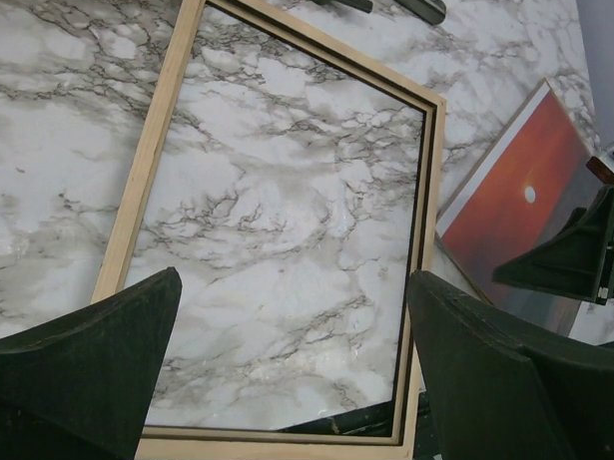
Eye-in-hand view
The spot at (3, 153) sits 303 mm from the camera.
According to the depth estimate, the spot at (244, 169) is 391 mm from the camera.
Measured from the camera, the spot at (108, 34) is 350 mm away.
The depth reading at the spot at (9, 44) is 315 mm.
